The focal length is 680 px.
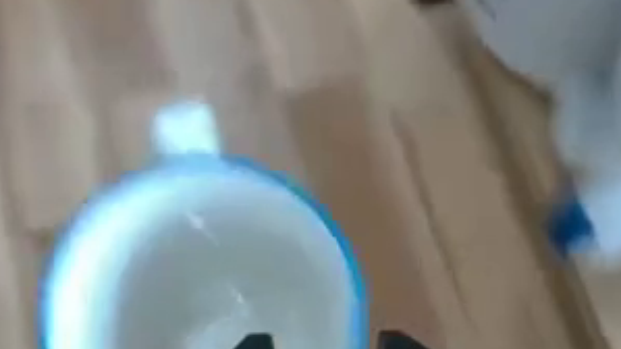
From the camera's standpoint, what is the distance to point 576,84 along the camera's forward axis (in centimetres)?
23.5

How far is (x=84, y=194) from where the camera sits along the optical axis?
0.29m

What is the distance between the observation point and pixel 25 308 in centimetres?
27.1

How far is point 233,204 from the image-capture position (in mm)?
188

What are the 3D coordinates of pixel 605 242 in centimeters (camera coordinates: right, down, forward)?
(7.3, 1.7, 17.1)

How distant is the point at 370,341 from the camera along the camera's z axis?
269mm

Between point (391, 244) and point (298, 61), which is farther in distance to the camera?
point (298, 61)

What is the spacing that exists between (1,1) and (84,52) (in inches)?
2.05

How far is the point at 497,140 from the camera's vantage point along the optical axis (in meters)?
0.30

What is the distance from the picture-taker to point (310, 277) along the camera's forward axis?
185mm

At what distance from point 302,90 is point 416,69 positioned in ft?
0.17

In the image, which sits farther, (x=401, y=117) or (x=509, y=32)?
(x=401, y=117)

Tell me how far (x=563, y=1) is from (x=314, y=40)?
0.13 metres

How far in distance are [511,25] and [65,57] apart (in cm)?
19.8

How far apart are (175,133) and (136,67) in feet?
0.41

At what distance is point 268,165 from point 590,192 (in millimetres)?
152

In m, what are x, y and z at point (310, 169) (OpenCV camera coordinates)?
(0.000, -0.002, 0.296)

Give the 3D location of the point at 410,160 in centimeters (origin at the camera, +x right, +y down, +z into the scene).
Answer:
(4.3, -0.5, 29.8)

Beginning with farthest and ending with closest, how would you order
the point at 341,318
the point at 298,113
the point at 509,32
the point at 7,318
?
1. the point at 298,113
2. the point at 7,318
3. the point at 509,32
4. the point at 341,318

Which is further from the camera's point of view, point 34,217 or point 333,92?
point 333,92

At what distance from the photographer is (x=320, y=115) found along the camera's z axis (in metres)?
0.30

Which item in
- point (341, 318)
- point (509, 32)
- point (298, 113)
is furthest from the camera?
point (298, 113)

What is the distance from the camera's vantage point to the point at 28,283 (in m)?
0.28
